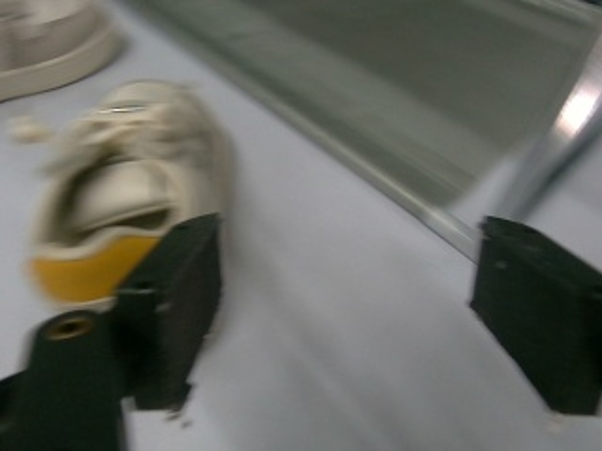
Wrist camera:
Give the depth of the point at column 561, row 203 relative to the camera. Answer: 21.5 centimeters
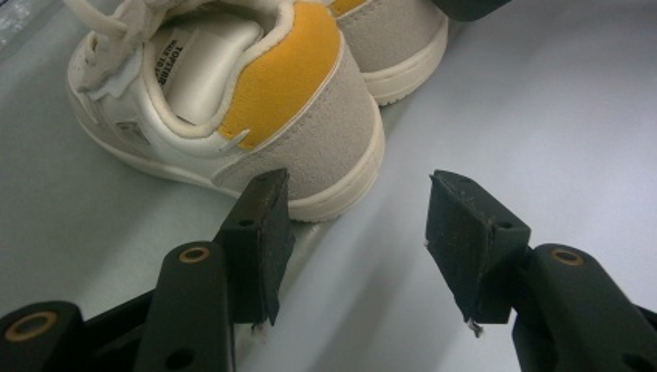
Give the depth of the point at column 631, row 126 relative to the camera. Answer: 13.9 centimeters
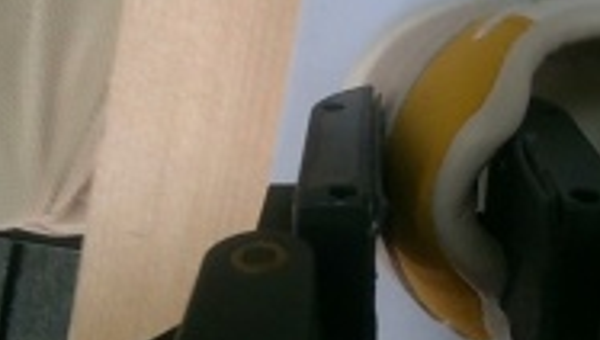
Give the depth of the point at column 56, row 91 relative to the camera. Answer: 23.6 centimeters
